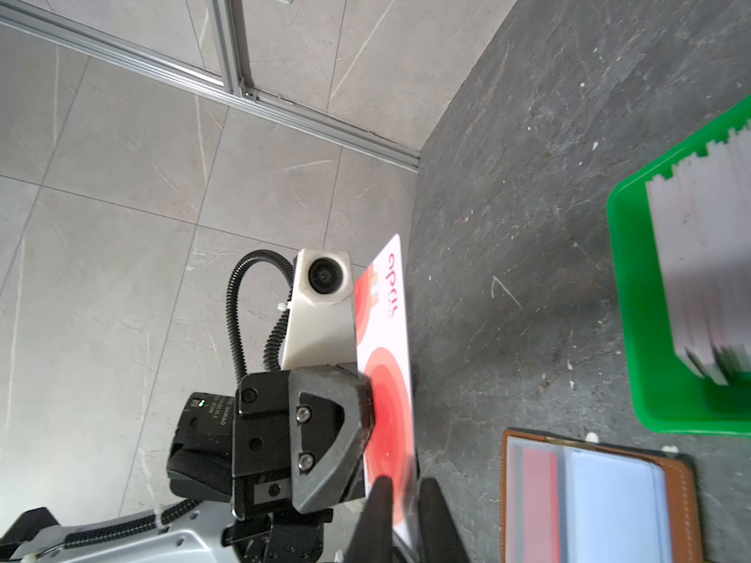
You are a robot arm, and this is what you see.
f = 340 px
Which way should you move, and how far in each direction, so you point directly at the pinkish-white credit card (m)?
Left: 0.007 metres, up: 0.033 metres

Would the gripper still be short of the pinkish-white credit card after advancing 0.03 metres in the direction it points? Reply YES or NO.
YES

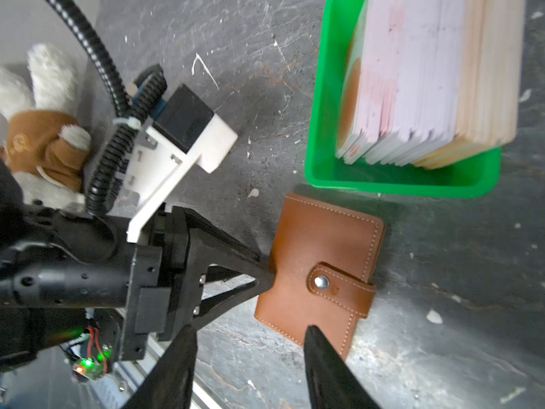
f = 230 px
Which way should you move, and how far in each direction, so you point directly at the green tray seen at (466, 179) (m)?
Right: 0.118 metres, up: 0.044 metres

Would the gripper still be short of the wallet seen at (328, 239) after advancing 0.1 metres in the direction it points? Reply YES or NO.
NO

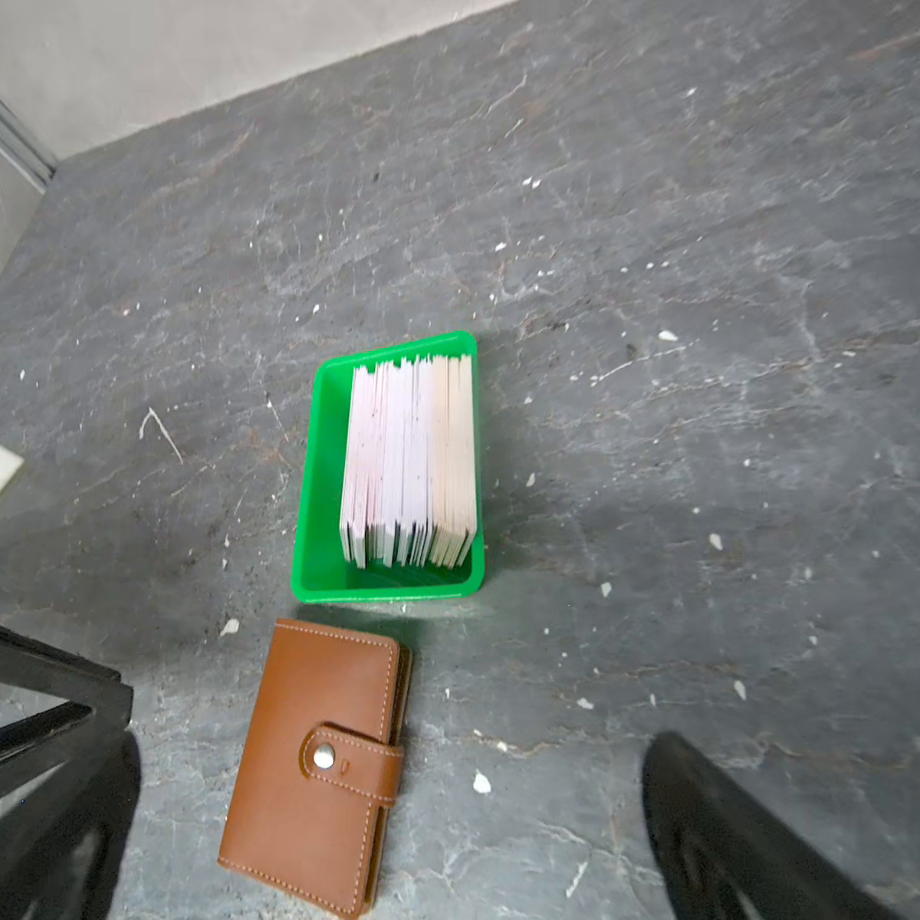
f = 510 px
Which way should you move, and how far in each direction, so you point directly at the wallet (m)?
Left: 0.033 metres, down: 0.142 metres

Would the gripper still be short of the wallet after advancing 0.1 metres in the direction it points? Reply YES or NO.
NO

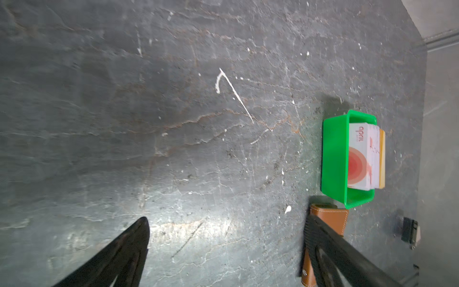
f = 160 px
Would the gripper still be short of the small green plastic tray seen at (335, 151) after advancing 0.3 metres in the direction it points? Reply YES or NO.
NO

